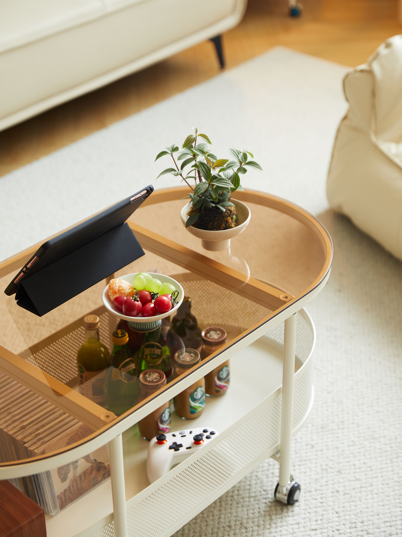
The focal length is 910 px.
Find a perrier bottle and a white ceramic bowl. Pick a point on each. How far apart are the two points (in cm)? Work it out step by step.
Perrier bottle: at (121, 376), depth ≈ 143.8 cm
White ceramic bowl: at (140, 317), depth ≈ 151.1 cm
Offset in the image plane ≈ 9.2 cm
Depth offset = 151.1 − 143.8 = 7.3 cm
Total distance = √(offset in the image plane² + depth offset²) = √(9.2² + 7.3²) = 11.7 cm
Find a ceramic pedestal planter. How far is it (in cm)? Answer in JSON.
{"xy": [219, 236], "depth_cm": 167.2}
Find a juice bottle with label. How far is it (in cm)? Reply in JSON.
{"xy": [92, 361], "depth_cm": 148.3}
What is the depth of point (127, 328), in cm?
153.2
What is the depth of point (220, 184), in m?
1.609
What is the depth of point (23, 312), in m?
1.565
